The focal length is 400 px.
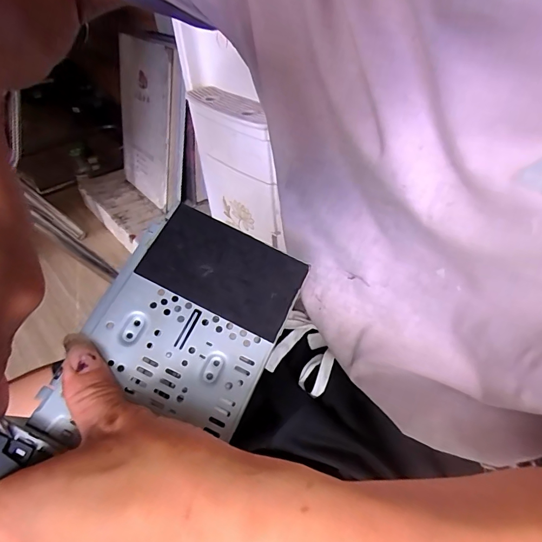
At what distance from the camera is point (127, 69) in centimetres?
106.4

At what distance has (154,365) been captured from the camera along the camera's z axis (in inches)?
8.68

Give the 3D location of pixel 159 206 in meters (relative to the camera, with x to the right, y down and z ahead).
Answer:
(-0.310, -0.180, 1.117)

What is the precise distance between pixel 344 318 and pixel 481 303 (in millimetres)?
108

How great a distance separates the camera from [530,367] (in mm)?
210

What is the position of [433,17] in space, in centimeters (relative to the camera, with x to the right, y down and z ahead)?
(6.1, -9.5, 15.0)

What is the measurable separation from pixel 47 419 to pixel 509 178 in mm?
246

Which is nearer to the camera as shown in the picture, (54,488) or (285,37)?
(54,488)

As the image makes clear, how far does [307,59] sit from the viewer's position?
0.845 feet

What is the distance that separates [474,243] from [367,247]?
10.9 cm

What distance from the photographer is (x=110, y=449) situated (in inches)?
5.95

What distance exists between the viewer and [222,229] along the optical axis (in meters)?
0.251

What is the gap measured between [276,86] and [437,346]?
0.699 ft

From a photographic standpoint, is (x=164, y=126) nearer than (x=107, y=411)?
No

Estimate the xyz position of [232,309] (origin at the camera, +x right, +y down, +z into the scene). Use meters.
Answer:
(-0.023, 0.023, 0.238)

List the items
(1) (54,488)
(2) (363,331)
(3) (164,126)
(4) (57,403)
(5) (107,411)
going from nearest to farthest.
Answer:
(1) (54,488) < (5) (107,411) < (4) (57,403) < (2) (363,331) < (3) (164,126)

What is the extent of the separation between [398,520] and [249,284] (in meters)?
0.144

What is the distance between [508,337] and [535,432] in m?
0.071

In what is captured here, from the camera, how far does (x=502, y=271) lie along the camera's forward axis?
0.201 m

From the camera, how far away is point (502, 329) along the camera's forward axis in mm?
232

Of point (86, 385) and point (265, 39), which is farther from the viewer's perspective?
point (265, 39)

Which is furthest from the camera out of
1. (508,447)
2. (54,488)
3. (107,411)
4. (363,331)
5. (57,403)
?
(363,331)

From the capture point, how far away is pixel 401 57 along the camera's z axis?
0.186 m
